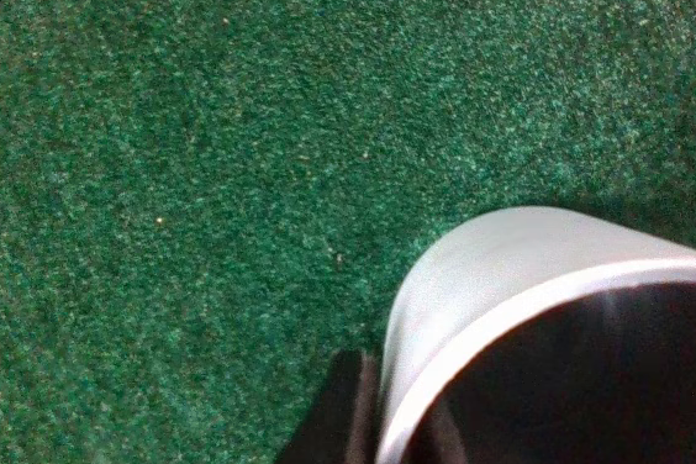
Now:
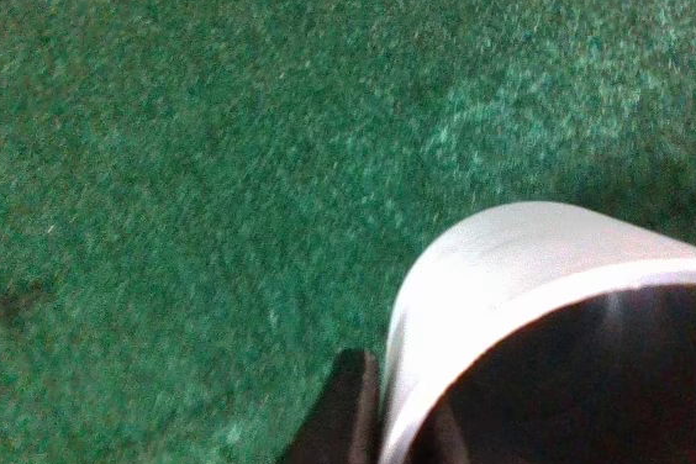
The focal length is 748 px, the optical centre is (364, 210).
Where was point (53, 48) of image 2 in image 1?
out of view
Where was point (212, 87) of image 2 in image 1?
[50, 242]
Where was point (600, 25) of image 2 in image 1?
[640, 141]
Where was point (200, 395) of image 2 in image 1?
out of view
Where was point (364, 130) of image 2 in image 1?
[290, 301]
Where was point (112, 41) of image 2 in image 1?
out of view
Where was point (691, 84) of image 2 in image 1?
out of view
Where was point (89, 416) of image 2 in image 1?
out of view
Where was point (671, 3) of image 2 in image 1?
out of view
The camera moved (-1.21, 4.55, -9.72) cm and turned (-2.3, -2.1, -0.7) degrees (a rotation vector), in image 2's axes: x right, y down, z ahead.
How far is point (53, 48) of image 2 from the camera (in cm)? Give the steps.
In image 1: out of view, so can't triangulate
Depth ≈ 27.8 cm
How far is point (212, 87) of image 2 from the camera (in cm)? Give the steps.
In image 1: (50, 242)
Lens distortion: small
Corrected for the turn = (50, 242) rotated by (2.3, 2.1, 0.7) degrees = (82, 208)
Parallax in x = 82 - 212 = -130 px
Pixels from centre = 82 - 364 = -282 px
Depth = (focal length * move right - pixels from centre * move ahead) / parallax = (748 * (-1.21) - (-282) * (-9.72)) / (-130) = (-905.08 - 2741.04) / (-130) = -3646.12 / (-130) = 28.0 cm
